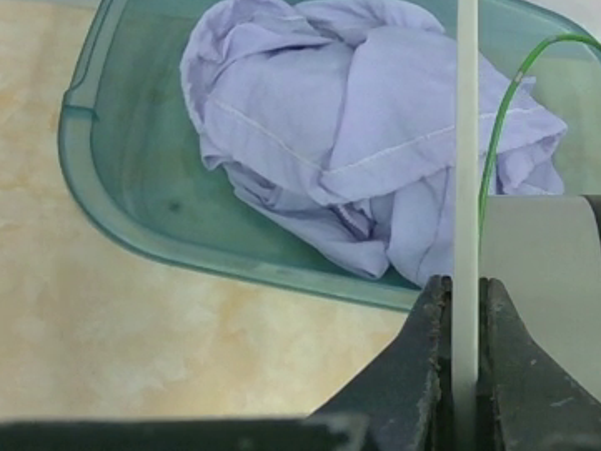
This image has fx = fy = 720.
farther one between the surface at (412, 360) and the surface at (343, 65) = surface at (343, 65)
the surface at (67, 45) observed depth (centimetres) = 54
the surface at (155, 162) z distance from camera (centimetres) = 52
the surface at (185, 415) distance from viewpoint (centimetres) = 47
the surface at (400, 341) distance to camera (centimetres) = 11
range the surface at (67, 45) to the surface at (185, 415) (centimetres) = 26
